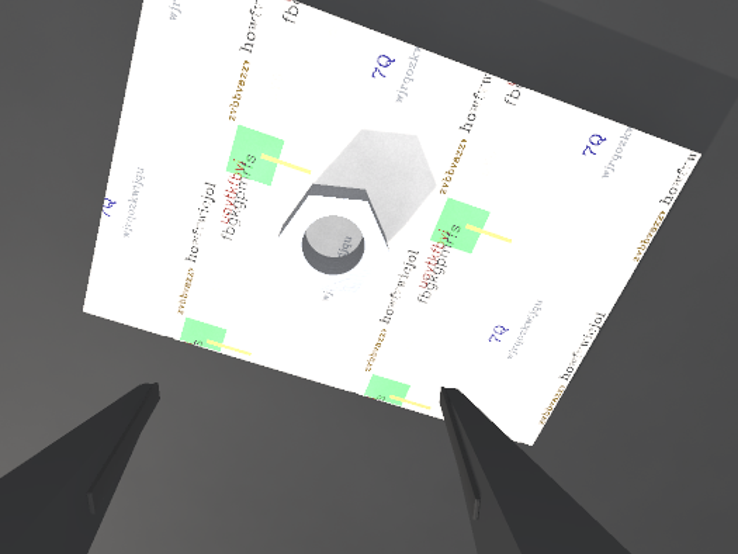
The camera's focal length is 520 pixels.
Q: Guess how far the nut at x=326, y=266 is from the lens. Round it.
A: 22 centimeters.
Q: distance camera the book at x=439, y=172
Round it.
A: 22 centimeters.
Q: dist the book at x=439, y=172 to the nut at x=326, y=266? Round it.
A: 6 centimeters.
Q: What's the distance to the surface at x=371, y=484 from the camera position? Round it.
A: 31 centimeters.
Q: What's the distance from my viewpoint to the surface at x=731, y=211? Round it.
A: 26 centimeters.
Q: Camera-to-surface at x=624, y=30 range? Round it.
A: 22 centimeters.
